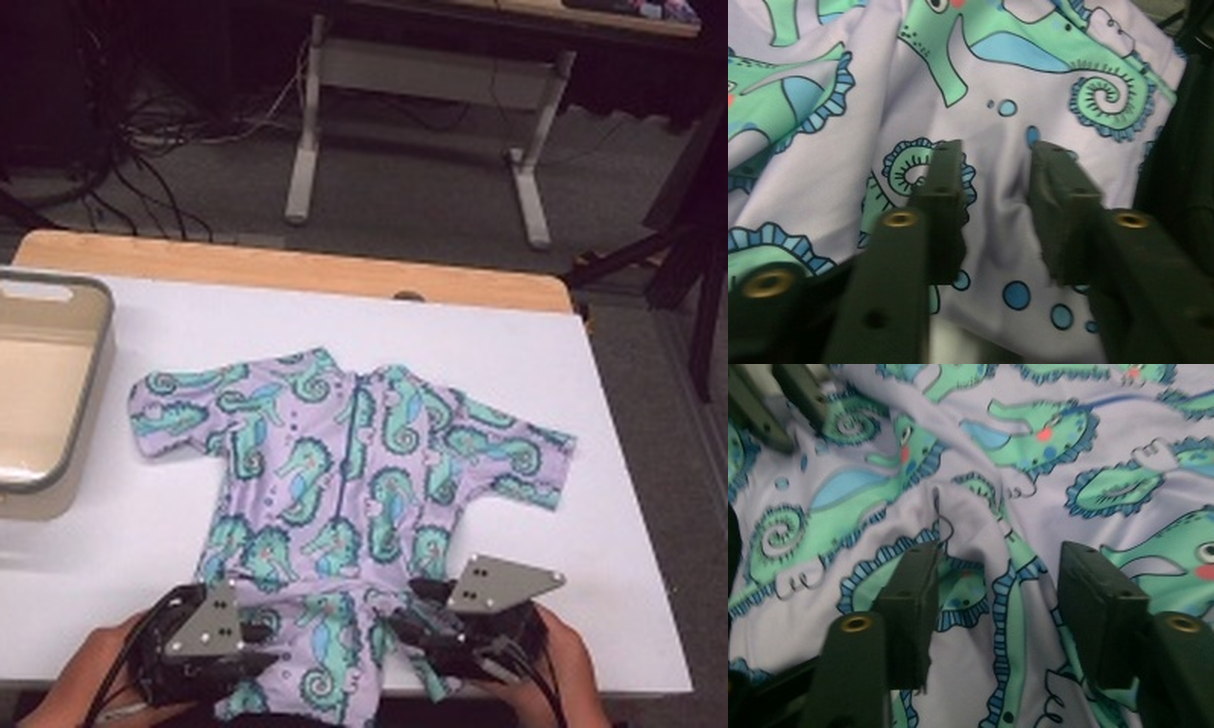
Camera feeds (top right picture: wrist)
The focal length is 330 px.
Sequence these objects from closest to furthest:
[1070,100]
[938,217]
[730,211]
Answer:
[938,217] < [730,211] < [1070,100]

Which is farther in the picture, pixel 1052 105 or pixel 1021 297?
pixel 1052 105

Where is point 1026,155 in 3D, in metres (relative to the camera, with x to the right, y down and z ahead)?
(0.018, -0.008, 0.105)

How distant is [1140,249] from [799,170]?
95 millimetres

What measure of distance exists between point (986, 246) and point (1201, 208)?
5.08 inches

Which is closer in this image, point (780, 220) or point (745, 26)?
point (780, 220)

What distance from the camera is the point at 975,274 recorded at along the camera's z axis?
0.09m

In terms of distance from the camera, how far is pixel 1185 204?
0.17 meters

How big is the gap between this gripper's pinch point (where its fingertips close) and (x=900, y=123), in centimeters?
4.1

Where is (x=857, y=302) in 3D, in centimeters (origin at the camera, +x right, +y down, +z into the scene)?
(-1.8, 1.9, 5.3)

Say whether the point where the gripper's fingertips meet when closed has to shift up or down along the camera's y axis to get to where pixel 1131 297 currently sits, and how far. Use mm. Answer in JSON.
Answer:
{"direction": "down", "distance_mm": 18}

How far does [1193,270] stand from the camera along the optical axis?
0.189 feet

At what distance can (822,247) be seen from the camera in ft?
0.29

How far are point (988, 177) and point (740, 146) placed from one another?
81 millimetres

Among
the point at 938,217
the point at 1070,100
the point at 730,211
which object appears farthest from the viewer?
the point at 1070,100

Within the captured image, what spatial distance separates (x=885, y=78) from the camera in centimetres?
11.9

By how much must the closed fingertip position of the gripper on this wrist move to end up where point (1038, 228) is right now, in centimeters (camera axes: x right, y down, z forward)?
(0.8, 1.1, -2.1)

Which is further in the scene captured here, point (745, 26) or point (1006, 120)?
point (745, 26)

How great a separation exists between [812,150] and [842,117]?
0.59 inches

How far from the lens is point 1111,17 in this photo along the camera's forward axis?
0.14 metres

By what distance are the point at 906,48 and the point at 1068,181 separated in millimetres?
84

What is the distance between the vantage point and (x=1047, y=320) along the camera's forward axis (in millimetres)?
90

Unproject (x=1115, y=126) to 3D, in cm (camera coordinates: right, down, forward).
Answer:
(5.5, -2.1, 12.5)

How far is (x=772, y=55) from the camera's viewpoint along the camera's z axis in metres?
0.12

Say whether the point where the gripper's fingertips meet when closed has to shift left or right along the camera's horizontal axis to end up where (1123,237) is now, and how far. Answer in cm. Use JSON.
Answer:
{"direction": "right", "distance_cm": 2.0}

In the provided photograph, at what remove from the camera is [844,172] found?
0.354 ft
